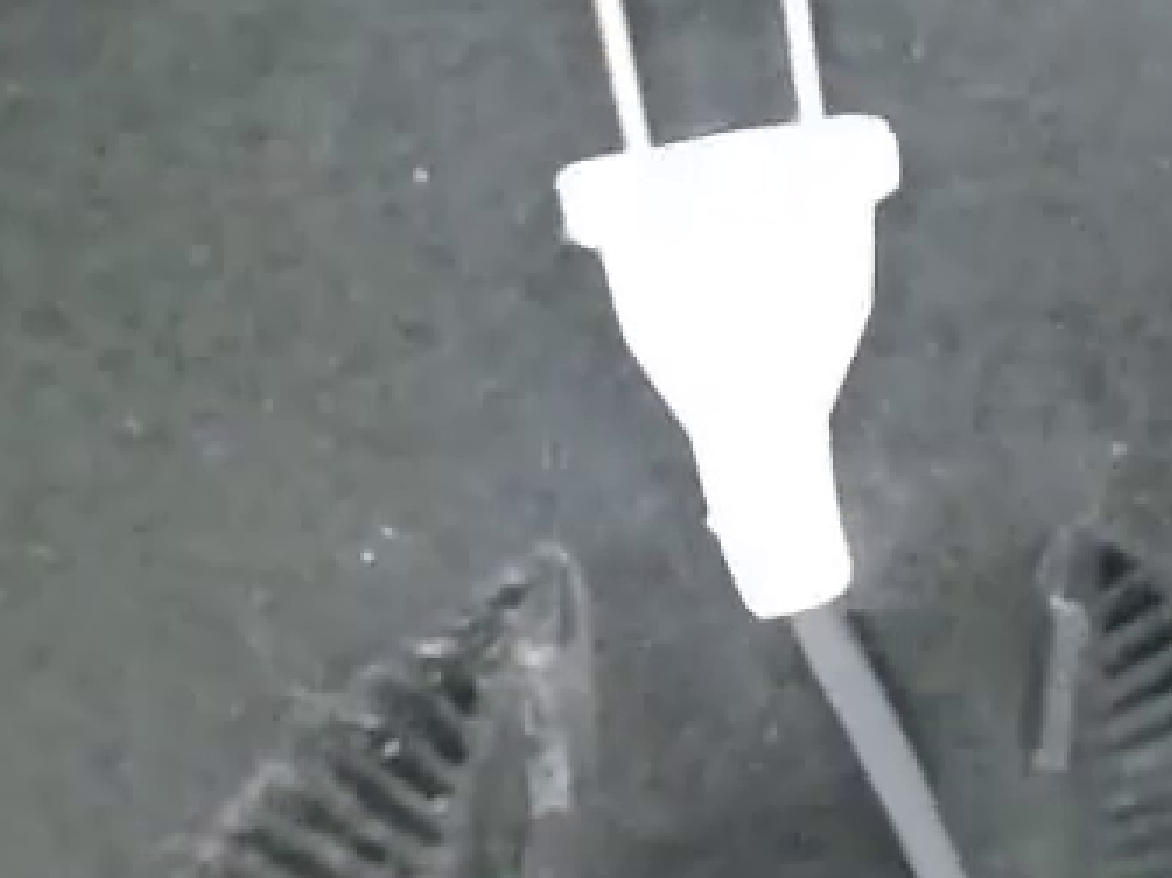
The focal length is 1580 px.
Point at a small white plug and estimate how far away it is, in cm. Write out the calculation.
Location: (729, 236)
Endpoints: (619, 326), (873, 208)
Size in the image = sqrt((873 - 619)^2 + (326 - 208)^2) = 280 px
True size ≈ 2.1 cm
Depth = focal length * true size / size in the image = 1580 * 2.1 / 280 = 11.8 cm
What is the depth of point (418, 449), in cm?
12.7
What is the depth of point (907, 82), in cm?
12.3
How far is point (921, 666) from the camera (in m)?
0.142
